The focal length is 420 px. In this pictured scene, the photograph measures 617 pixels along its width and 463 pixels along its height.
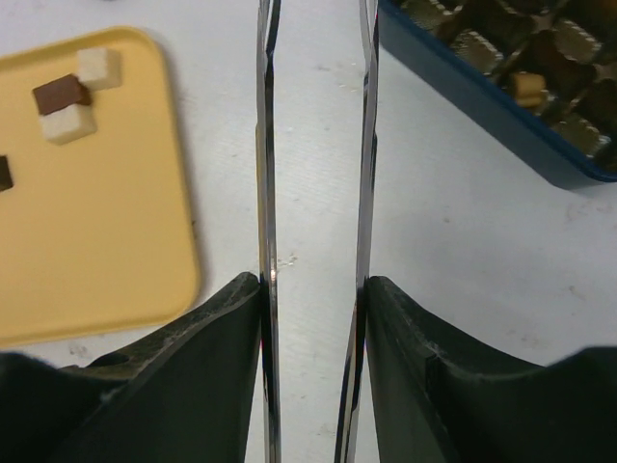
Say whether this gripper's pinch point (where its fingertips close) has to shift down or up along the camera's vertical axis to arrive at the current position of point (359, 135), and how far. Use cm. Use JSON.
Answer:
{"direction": "up", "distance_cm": 8.5}

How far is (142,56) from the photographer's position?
1.040 feet

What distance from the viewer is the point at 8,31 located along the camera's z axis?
13.30 inches

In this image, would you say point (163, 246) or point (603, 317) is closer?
point (603, 317)

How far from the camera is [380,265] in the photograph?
29.2 centimetres

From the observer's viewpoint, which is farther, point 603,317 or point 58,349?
point 58,349

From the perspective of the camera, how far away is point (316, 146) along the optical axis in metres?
0.298

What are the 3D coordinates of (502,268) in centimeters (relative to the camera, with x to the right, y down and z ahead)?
(13.1, 2.5, 27.8)

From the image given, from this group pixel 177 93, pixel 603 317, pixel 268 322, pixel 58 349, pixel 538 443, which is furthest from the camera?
pixel 58 349

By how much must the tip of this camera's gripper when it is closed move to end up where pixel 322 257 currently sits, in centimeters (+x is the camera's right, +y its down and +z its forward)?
(0.9, 0.0, 14.9)

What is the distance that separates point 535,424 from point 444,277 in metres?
0.256

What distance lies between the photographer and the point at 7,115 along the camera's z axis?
0.338 metres

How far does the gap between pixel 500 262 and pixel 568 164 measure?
0.259 ft

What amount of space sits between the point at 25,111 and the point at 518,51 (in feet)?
1.181

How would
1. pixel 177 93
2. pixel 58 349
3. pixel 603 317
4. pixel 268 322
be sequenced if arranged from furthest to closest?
1. pixel 58 349
2. pixel 177 93
3. pixel 603 317
4. pixel 268 322

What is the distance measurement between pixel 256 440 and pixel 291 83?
10.32 inches

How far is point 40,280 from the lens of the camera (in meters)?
0.336

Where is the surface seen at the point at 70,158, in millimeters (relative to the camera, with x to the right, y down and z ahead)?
(-185, -57, 329)

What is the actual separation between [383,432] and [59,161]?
1.078 feet

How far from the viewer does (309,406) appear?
0.303 meters

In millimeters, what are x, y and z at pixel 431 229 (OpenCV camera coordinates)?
(85, -2, 285)

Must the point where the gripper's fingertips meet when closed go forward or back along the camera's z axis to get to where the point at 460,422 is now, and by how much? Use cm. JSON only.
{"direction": "back", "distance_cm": 9.6}

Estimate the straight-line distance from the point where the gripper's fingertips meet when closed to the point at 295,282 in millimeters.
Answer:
155

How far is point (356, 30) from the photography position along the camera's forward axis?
0.954ft

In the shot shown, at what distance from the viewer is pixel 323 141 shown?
29.7 cm

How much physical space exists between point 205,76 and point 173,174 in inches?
2.99

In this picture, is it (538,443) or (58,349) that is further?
(58,349)
